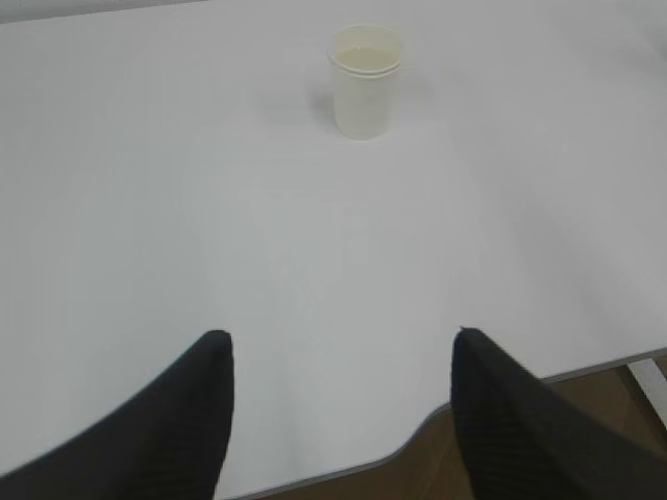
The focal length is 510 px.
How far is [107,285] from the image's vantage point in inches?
15.82

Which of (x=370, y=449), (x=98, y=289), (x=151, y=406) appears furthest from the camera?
(x=98, y=289)

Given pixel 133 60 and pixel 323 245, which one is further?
pixel 133 60

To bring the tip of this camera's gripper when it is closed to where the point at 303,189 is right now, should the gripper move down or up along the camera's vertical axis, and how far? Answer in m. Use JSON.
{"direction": "up", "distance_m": 0.072}

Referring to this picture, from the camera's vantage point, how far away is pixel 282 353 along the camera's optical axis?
36.6 centimetres

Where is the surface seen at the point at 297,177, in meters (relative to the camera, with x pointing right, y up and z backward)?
(-0.034, 0.052, -0.477)

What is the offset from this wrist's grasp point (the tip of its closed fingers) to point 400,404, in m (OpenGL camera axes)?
(0.043, -0.083, -0.223)

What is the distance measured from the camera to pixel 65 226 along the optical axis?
43.9cm

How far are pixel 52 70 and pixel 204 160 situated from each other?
23.9cm

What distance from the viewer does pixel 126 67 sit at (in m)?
0.583

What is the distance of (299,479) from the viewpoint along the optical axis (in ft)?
1.032

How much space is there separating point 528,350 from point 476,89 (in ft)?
1.006

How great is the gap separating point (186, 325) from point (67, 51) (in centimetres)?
40.9

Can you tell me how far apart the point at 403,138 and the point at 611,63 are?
27.4cm

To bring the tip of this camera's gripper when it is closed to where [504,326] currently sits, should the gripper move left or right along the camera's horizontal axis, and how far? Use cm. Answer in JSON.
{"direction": "right", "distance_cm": 12.4}

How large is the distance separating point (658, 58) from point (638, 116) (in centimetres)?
11.7

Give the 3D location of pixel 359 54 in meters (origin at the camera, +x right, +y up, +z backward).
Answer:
(0.024, 0.171, -0.494)

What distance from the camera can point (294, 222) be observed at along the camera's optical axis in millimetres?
443

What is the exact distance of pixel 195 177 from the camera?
18.74 inches

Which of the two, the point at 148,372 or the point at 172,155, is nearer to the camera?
the point at 148,372

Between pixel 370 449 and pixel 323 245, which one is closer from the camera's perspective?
pixel 370 449

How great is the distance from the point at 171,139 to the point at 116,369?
0.240 metres

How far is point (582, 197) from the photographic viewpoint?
0.461 m

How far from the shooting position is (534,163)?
0.489 m

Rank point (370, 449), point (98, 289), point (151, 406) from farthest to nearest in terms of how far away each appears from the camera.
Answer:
1. point (98, 289)
2. point (370, 449)
3. point (151, 406)

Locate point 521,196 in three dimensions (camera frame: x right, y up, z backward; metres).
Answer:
(0.169, 0.033, -0.462)

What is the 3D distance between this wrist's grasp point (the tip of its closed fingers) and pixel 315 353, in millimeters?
252
